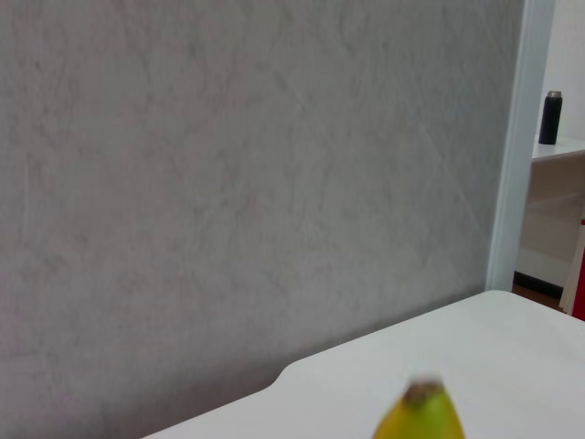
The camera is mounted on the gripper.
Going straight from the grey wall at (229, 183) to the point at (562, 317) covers 48.1 centimeters.
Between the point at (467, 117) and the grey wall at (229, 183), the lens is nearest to the grey wall at (229, 183).
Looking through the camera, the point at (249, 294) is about 54.6 centimeters away.
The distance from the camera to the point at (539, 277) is 206.9 centimeters.
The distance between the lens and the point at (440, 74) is 62.1 centimeters.
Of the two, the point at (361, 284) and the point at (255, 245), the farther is the point at (361, 284).
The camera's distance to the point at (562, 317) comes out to 71.3 centimeters.
